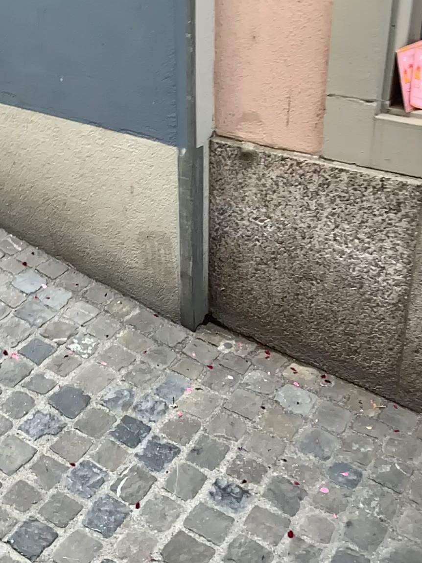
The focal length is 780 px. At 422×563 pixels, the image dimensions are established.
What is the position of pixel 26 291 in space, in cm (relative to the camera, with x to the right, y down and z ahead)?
(-59, 3, 248)

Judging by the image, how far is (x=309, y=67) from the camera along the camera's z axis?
196cm

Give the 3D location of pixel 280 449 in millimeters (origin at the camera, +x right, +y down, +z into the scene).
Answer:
(177, 431, 2070)

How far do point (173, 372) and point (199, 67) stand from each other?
0.87 m

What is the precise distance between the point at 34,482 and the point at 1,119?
1197 millimetres

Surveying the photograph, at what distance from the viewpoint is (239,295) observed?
7.78 ft

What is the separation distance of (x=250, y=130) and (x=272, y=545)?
3.45 feet

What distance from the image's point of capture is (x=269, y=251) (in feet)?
7.38

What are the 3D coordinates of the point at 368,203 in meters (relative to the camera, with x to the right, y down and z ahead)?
(0.41, -0.20, 2.02)

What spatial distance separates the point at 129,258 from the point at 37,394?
53 centimetres

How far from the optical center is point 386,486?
199cm

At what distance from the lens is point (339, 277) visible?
217 centimetres

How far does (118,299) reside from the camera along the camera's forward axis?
2.51 meters

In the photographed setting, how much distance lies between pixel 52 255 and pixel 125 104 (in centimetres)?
68

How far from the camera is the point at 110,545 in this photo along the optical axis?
5.88 ft

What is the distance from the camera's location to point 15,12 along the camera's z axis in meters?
2.26

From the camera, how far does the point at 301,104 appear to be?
2.01 metres
